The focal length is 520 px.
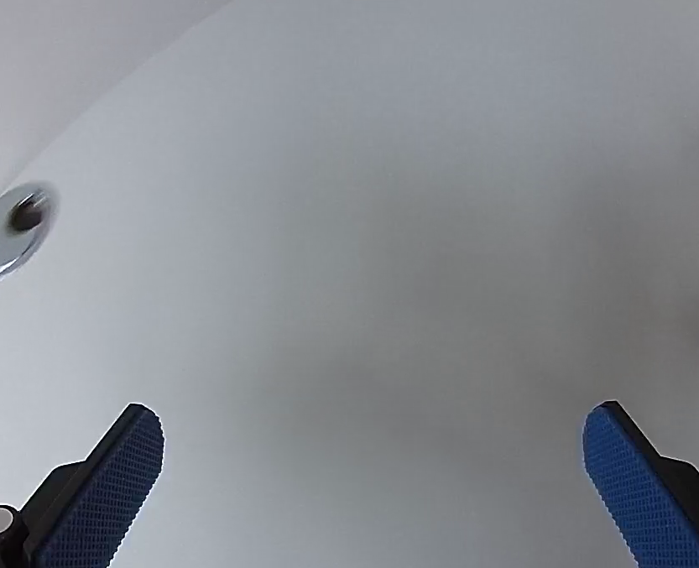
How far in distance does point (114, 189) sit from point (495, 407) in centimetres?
20.8

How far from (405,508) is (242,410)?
0.07 meters

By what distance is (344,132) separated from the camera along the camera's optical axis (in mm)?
249

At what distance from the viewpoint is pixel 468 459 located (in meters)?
0.16

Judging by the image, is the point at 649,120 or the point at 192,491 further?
the point at 649,120

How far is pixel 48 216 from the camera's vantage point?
0.24 m

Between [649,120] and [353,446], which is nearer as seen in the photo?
[353,446]

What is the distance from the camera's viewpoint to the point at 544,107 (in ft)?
0.82

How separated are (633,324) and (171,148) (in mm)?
235

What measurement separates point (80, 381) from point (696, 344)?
9.79 inches

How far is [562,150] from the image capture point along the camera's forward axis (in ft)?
0.76

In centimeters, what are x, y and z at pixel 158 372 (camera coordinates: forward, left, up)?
(18.9, 7.4, -3.4)

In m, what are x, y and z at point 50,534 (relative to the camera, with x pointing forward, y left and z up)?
(0.065, 0.048, -0.039)

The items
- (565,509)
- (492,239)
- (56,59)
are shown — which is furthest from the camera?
(56,59)

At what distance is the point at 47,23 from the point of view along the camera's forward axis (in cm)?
23.3

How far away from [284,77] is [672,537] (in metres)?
0.28

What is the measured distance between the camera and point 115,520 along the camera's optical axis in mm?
86

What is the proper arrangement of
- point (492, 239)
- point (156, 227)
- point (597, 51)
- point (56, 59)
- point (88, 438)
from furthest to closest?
1. point (597, 51)
2. point (56, 59)
3. point (156, 227)
4. point (492, 239)
5. point (88, 438)

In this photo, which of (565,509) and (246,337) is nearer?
(565,509)

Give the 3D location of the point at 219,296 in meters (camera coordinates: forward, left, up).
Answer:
(0.204, 0.052, -0.005)

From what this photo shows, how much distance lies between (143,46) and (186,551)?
300mm

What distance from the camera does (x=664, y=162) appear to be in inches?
8.79

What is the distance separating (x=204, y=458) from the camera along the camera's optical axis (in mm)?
170
